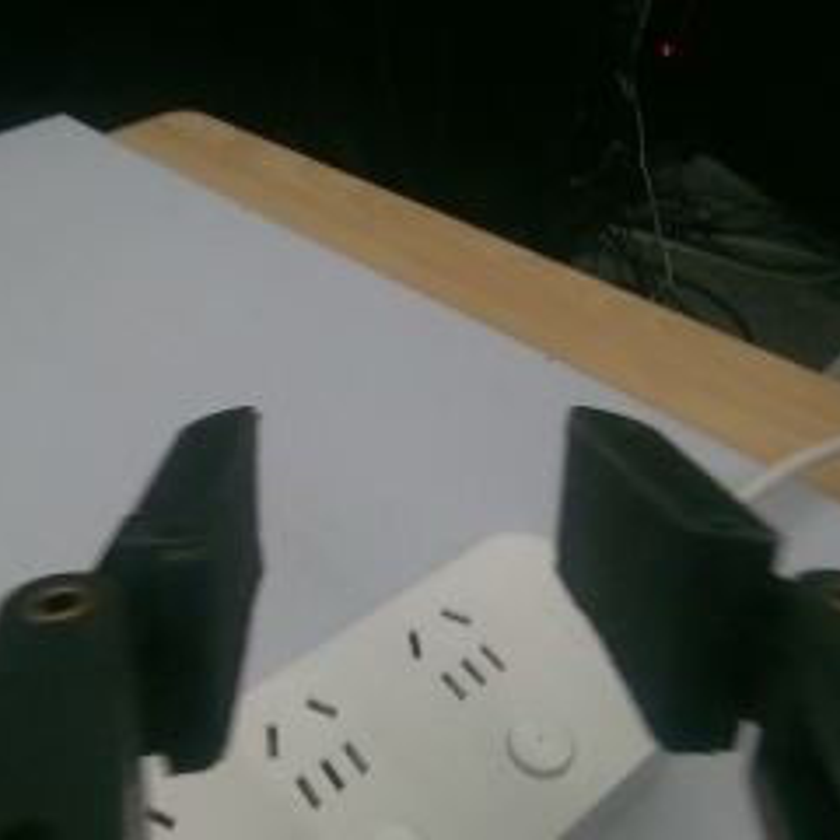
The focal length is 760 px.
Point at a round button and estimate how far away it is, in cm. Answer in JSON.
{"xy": [540, 743], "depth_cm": 17.1}
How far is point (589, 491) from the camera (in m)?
0.088
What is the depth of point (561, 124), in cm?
143.5
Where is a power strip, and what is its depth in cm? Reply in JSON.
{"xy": [449, 726], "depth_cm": 17.5}
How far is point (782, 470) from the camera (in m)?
0.245
